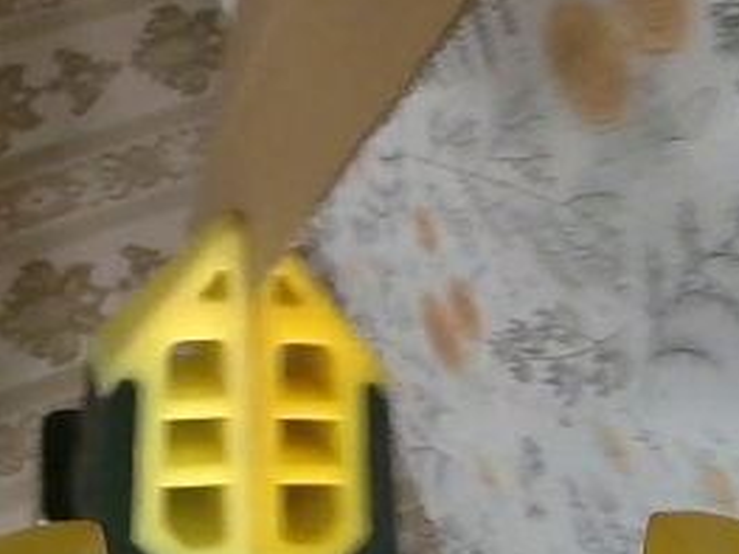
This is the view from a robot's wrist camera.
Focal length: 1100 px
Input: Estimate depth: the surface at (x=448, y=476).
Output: about 571mm
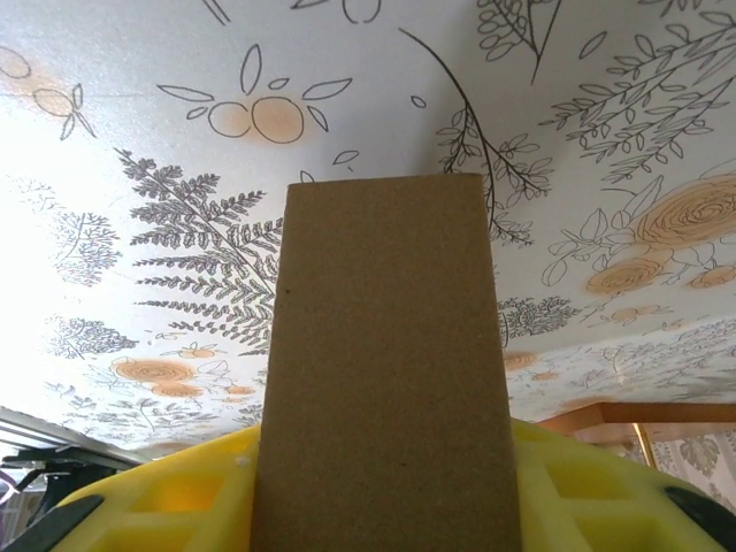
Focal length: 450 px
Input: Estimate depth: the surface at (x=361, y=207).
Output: about 87mm
